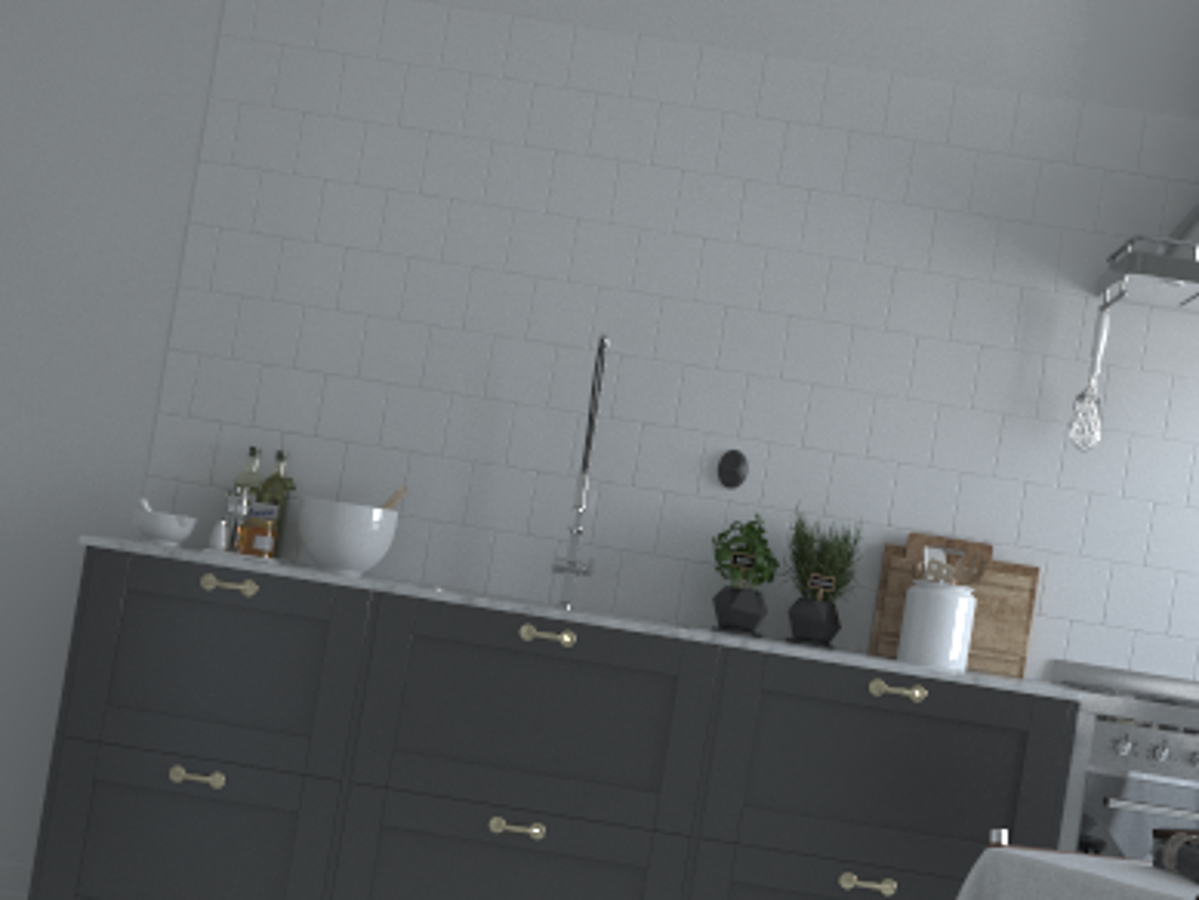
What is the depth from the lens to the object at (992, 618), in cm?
697.7
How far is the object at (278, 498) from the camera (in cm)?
703.8
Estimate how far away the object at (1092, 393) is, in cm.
695.4
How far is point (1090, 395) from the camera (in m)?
6.975
